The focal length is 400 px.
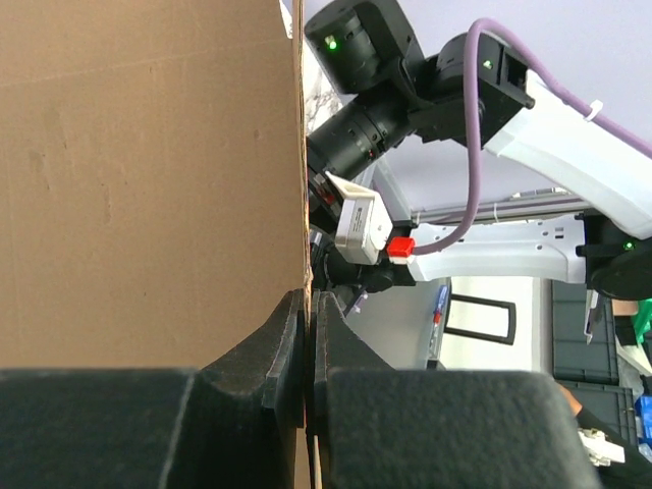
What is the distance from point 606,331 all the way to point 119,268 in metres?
2.526

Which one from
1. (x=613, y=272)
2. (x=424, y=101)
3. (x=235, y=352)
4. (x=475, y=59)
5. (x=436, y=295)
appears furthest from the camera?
(x=436, y=295)

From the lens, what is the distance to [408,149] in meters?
0.785

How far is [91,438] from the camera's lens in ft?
0.100

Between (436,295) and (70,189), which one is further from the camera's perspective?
(436,295)

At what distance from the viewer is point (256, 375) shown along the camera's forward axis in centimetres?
7.3

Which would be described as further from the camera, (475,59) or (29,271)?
(475,59)

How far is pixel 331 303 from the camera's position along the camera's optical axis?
0.416 feet

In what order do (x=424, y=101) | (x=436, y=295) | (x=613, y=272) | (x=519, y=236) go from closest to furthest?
(x=424, y=101)
(x=613, y=272)
(x=519, y=236)
(x=436, y=295)

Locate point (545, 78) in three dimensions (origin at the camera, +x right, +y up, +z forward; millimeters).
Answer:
(177, 139, 323)

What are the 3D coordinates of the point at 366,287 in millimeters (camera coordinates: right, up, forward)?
(52, -54, 564)

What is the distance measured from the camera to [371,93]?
0.340m

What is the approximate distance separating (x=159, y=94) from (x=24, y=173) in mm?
71

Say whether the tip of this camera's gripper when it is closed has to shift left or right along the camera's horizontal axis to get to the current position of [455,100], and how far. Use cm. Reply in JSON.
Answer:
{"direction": "right", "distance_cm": 10.2}

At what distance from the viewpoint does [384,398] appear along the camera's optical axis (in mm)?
32

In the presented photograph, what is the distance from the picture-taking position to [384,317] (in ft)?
2.533

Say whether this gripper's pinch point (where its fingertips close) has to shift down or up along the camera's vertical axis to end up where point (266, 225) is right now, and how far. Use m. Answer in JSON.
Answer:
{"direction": "up", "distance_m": 0.029}

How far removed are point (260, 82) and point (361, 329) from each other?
1.875ft

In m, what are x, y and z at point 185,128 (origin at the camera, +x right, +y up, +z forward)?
(-0.061, 0.051, 0.169)

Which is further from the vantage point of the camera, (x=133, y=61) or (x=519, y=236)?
(x=519, y=236)

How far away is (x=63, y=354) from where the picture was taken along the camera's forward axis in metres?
0.176

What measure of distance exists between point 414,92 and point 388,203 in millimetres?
507

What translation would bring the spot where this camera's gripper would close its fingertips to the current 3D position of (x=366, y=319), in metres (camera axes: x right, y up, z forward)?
(0.072, -0.105, 0.559)

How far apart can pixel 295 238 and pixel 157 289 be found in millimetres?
65

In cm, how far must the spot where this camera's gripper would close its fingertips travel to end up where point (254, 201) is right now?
4.9

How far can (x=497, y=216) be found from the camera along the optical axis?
32.60 inches

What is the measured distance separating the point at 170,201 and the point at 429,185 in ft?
2.468
